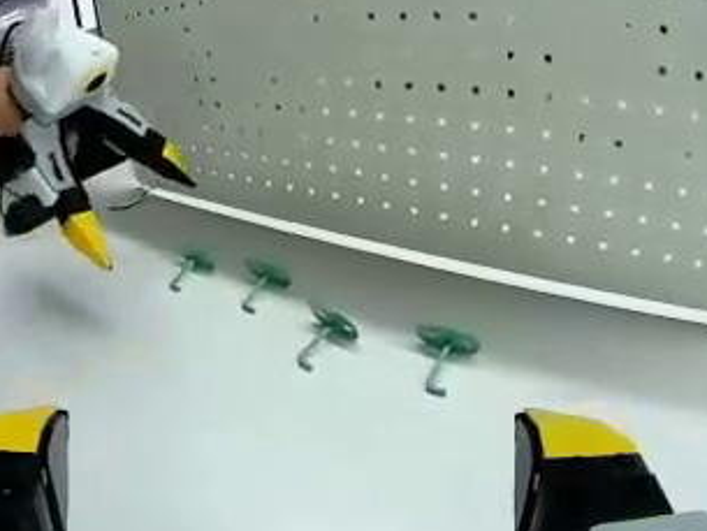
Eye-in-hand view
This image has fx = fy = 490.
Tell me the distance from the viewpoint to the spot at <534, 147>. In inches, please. ~12.5 inches
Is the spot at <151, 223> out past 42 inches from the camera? No
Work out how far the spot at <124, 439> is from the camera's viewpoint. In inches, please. ~10.8 inches
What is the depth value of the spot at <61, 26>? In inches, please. ~11.2 inches
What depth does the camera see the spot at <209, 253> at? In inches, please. ~18.1 inches
